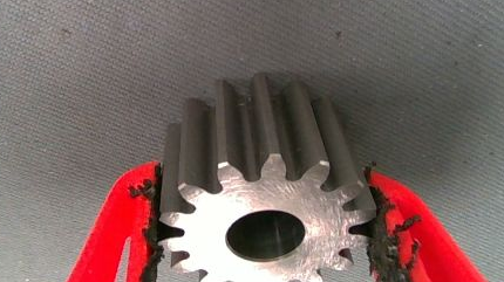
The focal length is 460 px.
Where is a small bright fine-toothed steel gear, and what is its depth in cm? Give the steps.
Position in the image: (266, 193)
Edges: (162, 188), (365, 182)
Span in pixels = √((365 − 162)² + (188 − 182)²) = 203 px
True span ≈ 3.7 cm
Depth = focal length × true span / span in pixels = 460 × 3.7 / 203 = 8.4 cm
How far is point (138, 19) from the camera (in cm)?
9.2
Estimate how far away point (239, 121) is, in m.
0.091
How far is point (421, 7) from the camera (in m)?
0.093
